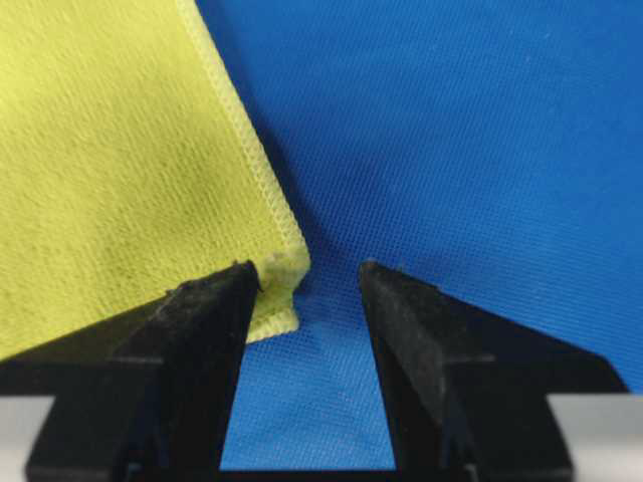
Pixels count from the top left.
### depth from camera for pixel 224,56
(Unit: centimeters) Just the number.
20.7

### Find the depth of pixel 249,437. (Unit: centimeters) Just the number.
19.2

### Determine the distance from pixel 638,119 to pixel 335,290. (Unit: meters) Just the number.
0.116

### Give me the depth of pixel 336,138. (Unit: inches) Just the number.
8.1

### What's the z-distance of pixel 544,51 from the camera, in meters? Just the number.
0.217

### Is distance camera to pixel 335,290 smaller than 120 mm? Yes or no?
no

